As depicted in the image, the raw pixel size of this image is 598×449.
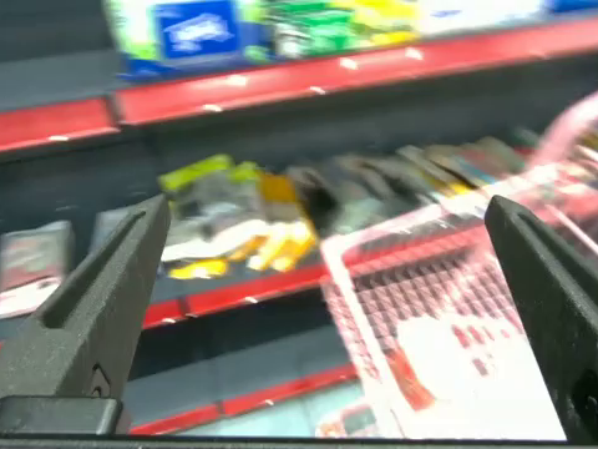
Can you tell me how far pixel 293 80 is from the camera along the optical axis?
0.530 meters

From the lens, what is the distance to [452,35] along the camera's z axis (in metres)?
0.574

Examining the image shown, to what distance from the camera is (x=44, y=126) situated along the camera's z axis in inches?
18.95

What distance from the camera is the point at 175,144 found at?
903mm

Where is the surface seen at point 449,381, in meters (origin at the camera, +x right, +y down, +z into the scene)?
(0.171, 0.180, 0.473)

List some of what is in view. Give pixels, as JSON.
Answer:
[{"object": "cart", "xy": [444, 326]}]

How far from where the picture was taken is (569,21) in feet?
2.003

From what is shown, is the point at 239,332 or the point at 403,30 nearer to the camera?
the point at 403,30

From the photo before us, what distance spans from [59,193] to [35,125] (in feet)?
1.624

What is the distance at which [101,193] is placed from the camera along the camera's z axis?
3.062 ft

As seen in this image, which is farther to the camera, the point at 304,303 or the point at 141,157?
the point at 304,303

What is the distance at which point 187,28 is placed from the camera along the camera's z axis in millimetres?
465

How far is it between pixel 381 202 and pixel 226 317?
1.874ft

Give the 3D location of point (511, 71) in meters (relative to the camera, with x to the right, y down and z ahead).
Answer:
(0.503, -0.363, 0.979)

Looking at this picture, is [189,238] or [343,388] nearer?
[189,238]

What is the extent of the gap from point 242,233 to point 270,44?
38.6 cm

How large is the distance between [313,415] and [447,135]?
816 mm

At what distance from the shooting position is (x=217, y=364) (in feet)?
3.547
